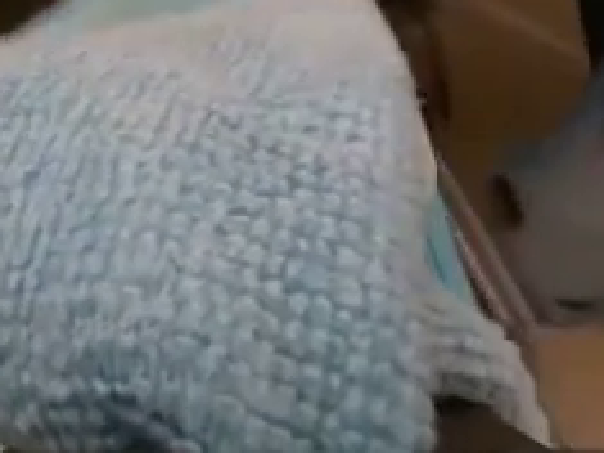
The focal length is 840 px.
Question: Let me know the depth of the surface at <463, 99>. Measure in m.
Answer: 1.349

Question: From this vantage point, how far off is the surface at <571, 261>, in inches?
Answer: 28.9

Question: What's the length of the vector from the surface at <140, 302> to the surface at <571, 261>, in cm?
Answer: 70.5

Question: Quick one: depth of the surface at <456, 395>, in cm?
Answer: 7.4

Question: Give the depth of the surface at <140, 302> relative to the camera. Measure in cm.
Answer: 6.7

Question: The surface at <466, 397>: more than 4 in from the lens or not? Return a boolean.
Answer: false

